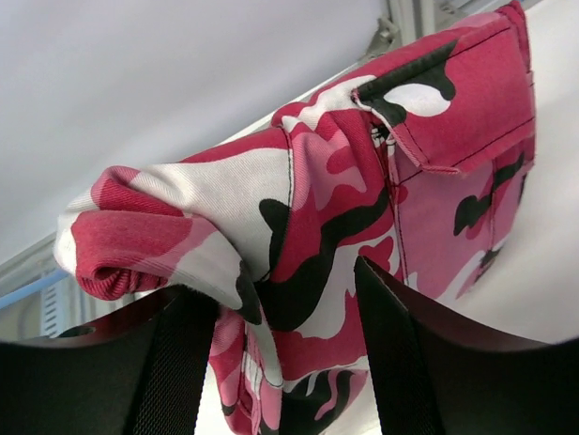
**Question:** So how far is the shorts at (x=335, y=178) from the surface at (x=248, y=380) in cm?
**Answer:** 8.9 centimeters

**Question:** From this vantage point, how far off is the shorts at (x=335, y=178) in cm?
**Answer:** 15.3 centimeters

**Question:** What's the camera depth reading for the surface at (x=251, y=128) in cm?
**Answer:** 50.8 centimeters

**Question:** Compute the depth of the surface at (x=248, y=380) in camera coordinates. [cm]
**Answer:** 14.6 centimeters

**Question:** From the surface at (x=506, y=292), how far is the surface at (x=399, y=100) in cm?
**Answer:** 22.4 centimeters

